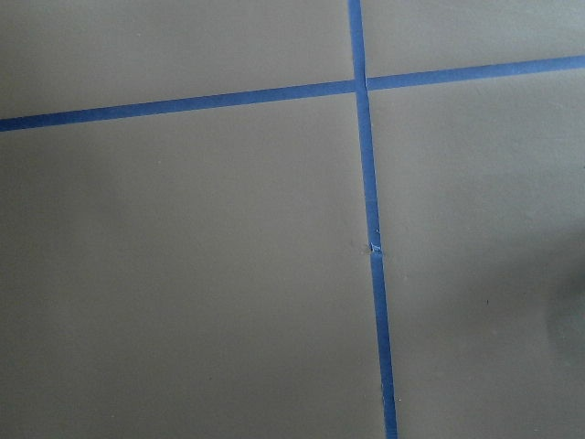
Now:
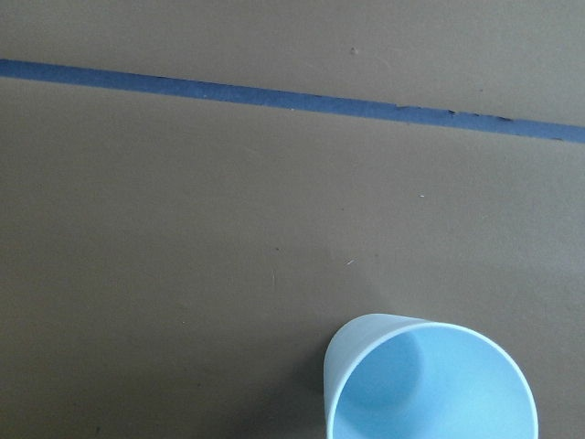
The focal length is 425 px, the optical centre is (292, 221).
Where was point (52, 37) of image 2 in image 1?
[404, 55]
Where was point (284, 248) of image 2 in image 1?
out of view
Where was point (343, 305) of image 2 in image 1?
out of view
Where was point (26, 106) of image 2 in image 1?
[398, 107]
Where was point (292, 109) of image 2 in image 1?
[578, 69]
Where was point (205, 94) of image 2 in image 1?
[515, 72]
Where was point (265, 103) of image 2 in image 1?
[558, 69]
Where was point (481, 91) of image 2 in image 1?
out of view
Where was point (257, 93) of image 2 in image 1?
[551, 63]
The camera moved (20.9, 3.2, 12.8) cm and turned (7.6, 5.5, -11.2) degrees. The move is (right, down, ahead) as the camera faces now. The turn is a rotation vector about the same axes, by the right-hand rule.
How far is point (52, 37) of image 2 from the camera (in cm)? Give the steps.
Match in image 1: (404, 55)
Lens distortion: small
Without the rotation = (404, 55) rotated by (-7.6, -5.5, 11.2) degrees = (381, 139)
Shift in x = 381 - 52 = 329 px
Pixels from centre = 381 - 292 = 89 px
Depth = (focal length × move right - pixels from centre × move ahead) / shift = (425 × 20.9 - 89 × 12.8) / 329 = (8882.5 - 1139.2) / 329 = 7743.3 / 329 = 23.5 cm
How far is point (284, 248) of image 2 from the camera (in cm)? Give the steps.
Match in image 1: out of view, so can't triangulate
Depth by eye ≈ 23.5 cm
